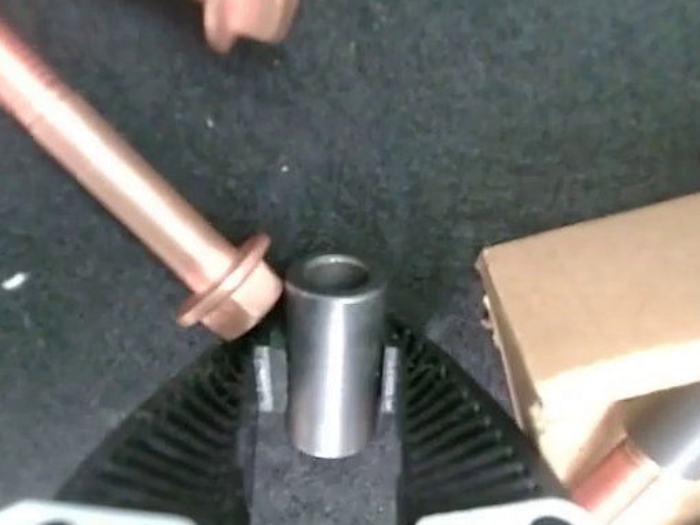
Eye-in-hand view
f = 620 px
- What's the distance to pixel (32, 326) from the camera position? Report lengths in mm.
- 132 mm.
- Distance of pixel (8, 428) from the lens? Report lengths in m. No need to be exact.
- 0.14 m.
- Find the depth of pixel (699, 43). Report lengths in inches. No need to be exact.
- 4 in.
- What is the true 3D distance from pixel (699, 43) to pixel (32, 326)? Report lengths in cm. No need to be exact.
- 14 cm.
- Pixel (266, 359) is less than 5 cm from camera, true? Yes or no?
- No.
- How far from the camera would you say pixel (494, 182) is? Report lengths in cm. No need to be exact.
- 12 cm.
